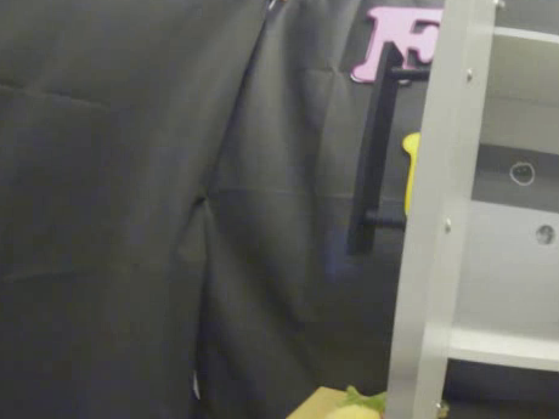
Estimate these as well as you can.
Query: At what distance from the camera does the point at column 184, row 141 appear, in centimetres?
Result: approx. 94.0 cm
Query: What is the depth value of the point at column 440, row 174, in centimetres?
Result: approx. 15.9 cm
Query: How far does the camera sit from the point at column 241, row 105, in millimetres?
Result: approx. 1072 mm
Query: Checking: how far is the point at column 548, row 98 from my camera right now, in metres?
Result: approx. 0.545 m
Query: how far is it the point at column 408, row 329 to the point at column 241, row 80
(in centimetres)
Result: approx. 105.9 cm
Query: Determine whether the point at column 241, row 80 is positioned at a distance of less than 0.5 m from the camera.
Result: no
